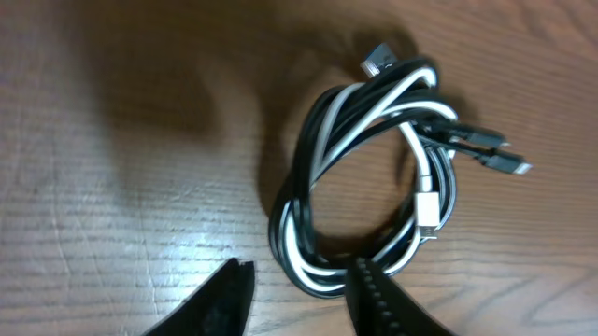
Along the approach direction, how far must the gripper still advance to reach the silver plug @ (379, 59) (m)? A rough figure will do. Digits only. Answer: 0.07
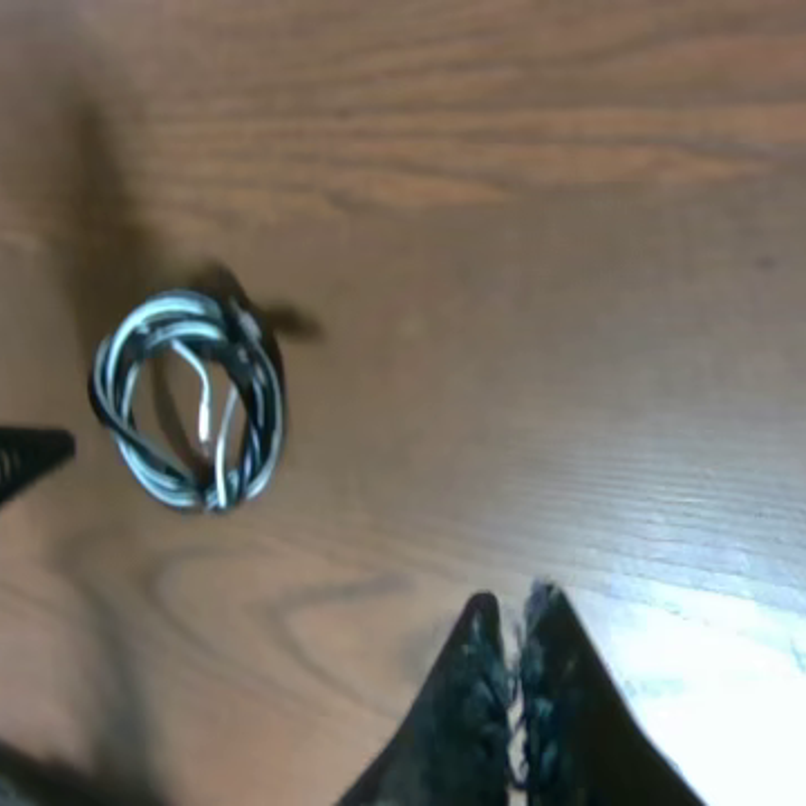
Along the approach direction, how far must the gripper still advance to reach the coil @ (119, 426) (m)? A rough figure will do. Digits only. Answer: 0.29
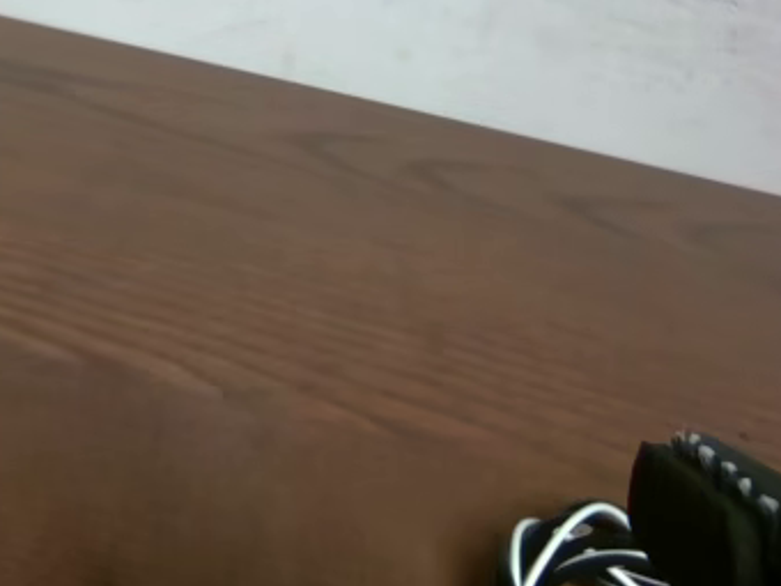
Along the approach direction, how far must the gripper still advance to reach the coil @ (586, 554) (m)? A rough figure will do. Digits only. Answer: 0.10
